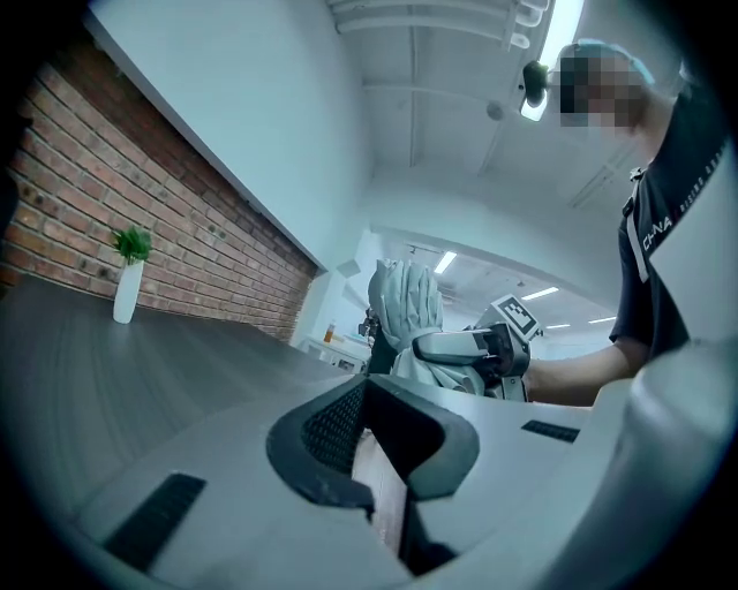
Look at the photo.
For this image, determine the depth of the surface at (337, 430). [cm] 7.3 centimetres or so.
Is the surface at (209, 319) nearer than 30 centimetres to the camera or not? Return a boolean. false
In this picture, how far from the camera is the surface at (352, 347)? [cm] 176.6 centimetres, roughly.
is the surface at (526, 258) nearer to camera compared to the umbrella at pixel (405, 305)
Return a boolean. false
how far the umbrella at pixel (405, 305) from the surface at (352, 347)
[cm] It comes to 168.4 centimetres.
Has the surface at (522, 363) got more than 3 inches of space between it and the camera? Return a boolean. true
